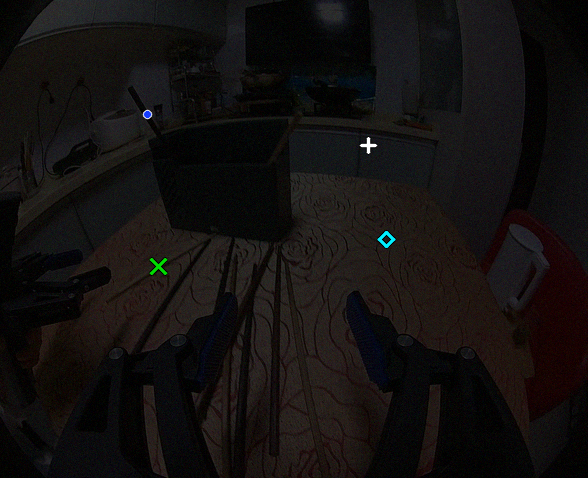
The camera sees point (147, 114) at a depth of 21.9 centimeters.
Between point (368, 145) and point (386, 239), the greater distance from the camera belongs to point (368, 145).
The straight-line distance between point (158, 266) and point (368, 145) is 102.2 centimeters.
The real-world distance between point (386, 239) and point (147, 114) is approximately 38.6 centimeters.
